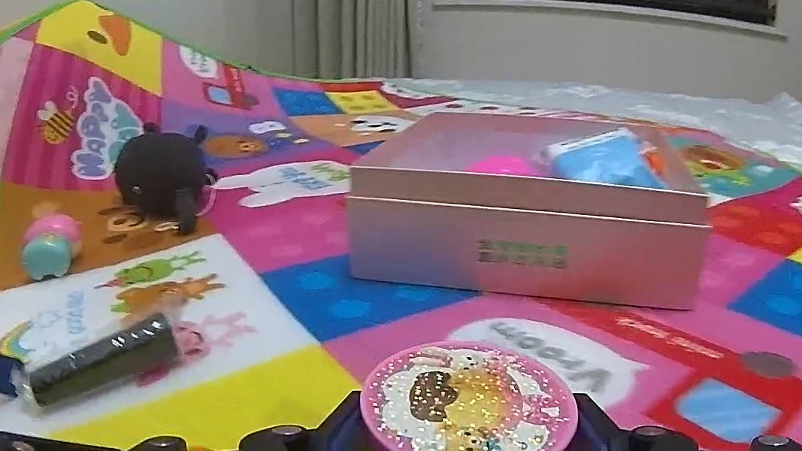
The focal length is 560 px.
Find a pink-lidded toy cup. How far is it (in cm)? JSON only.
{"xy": [468, 423], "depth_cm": 11.7}
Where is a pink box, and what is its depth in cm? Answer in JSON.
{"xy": [435, 223], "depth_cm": 30.3}
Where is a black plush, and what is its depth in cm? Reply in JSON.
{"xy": [164, 172], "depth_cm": 41.2}
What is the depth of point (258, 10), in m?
1.80
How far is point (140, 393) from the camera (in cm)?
21.1
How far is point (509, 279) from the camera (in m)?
0.31
